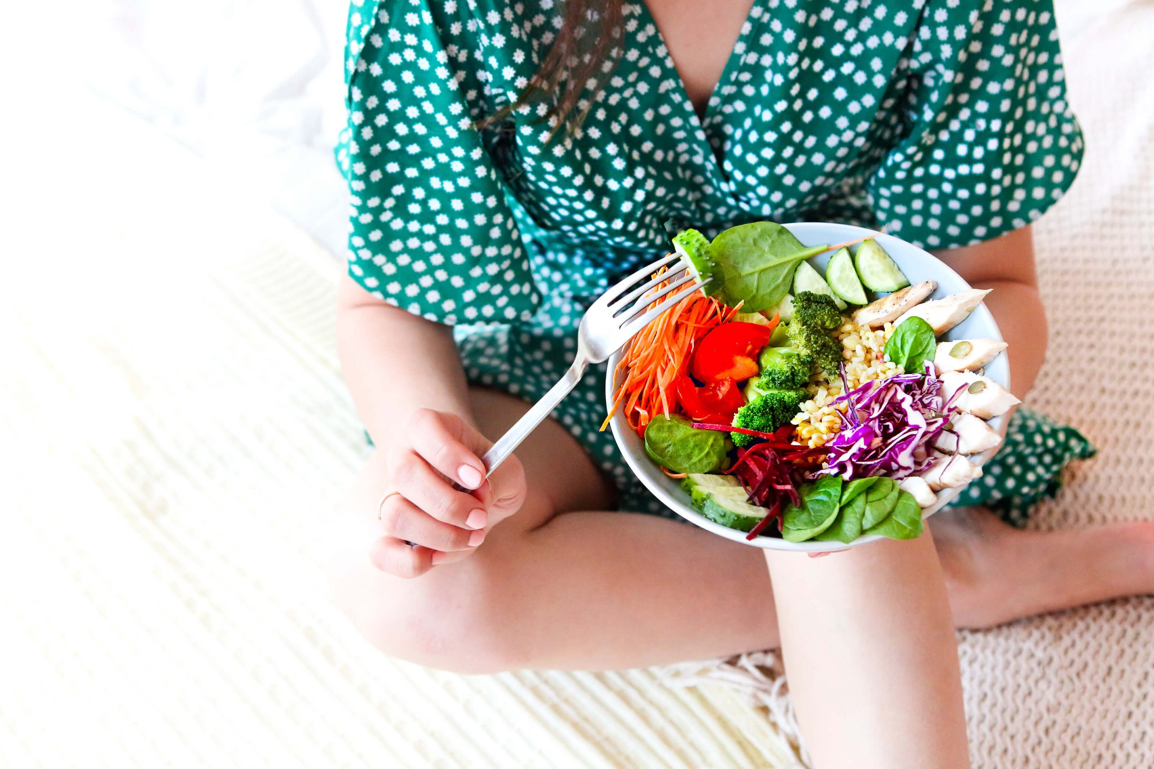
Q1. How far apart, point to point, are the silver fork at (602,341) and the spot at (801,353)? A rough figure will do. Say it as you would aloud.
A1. one hundred sixteen millimetres

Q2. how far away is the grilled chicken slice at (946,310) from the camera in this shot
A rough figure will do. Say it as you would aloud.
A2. six hundred sixty-one millimetres

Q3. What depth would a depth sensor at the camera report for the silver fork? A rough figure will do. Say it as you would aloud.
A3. six hundred ninety-two millimetres

